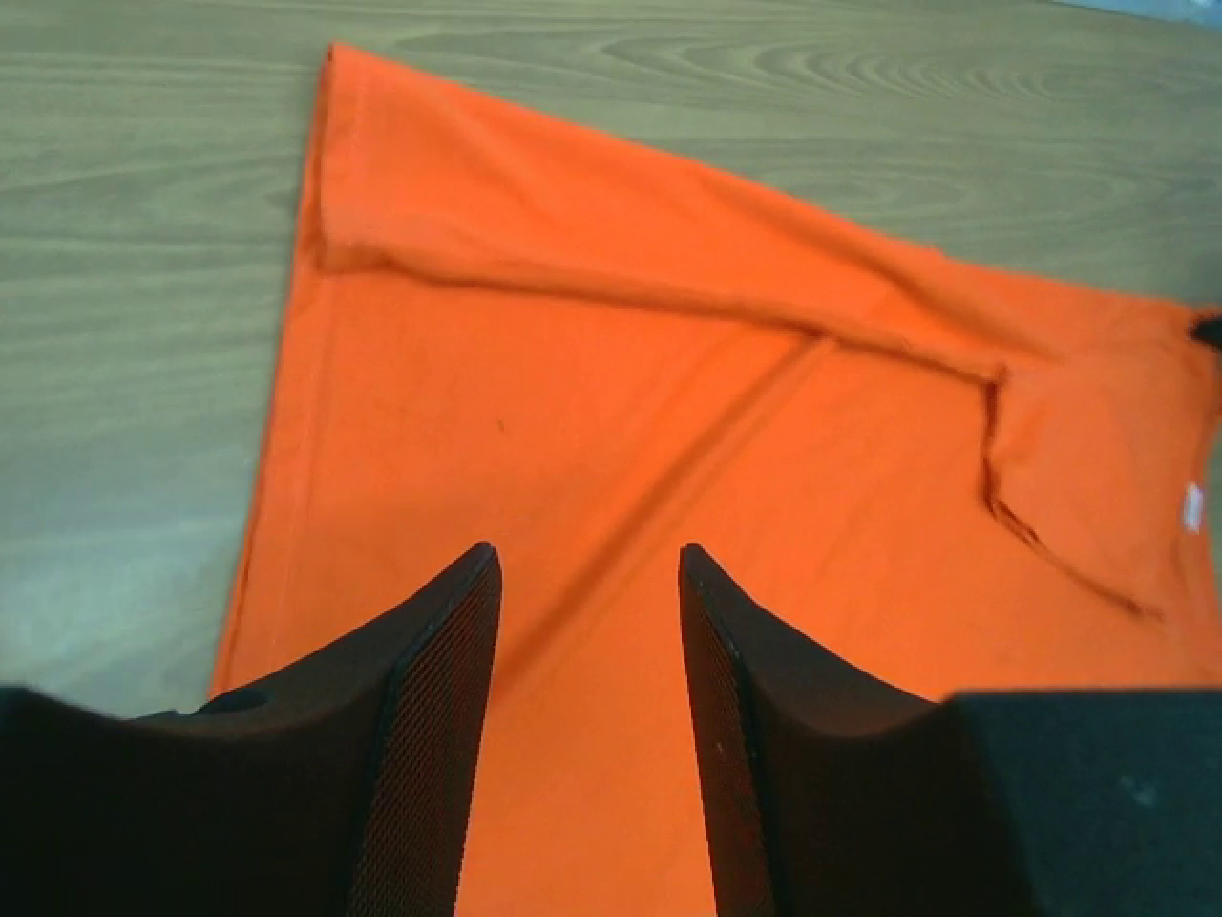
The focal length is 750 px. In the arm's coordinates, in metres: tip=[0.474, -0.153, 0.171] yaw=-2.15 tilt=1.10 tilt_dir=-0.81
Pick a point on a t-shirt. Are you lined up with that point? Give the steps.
T-shirt: pixel (631, 384)
Where the gripper would land if lowered straight down: (436, 571)
Gap right in the picture ≈ 0.085 m
Gap up in the picture ≈ 0.084 m
Picture right, in the arm's axes = (cos(yaw), sin(yaw)) = (cos(-2.15), sin(-2.15)) = (-0.547, -0.837)
Picture up, in the arm's axes = (-sin(yaw), cos(yaw)) = (0.837, -0.547)
Move = gap right * picture right + gap up * picture up = 0.085 * (-0.547, -0.837) + 0.084 * (0.837, -0.547) = (0.024, -0.117) m
Target = tip + move = (0.474, -0.153) + (0.024, -0.117) = (0.498, -0.270) m
Length of the move = sqrt(0.024^2 + (-0.117)^2) = 0.119 m
Lined up (within 0.02 m)? 0.119 >= 0.02, so no
